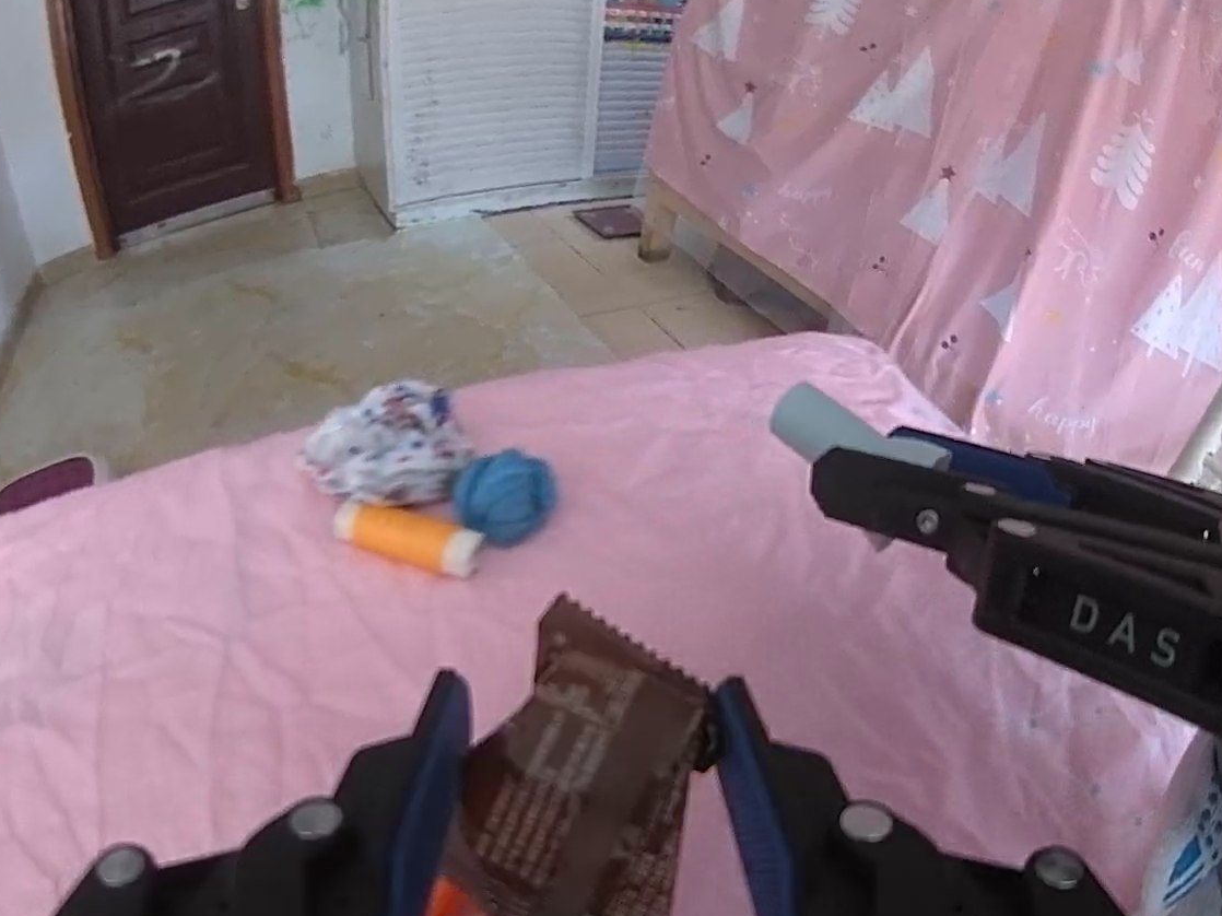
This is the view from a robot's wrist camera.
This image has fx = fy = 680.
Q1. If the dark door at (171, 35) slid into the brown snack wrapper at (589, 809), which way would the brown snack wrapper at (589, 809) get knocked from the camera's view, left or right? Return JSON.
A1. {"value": "right"}

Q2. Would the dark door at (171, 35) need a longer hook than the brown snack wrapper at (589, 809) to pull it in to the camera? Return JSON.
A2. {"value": "yes"}

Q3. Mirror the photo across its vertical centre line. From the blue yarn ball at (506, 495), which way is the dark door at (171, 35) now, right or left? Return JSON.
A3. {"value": "right"}

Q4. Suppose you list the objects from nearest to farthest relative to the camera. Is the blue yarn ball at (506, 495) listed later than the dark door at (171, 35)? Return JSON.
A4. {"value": "no"}

